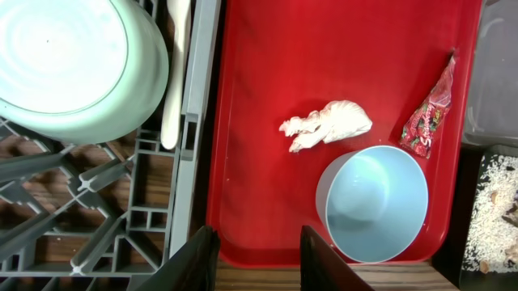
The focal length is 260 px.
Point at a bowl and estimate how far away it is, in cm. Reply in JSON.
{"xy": [373, 188], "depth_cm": 30.8}
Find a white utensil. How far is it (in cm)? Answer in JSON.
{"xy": [170, 133], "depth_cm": 20.7}
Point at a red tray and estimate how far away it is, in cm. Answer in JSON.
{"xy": [358, 51], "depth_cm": 29.2}
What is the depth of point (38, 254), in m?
0.230
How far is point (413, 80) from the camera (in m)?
0.313
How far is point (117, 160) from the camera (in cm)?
22.9
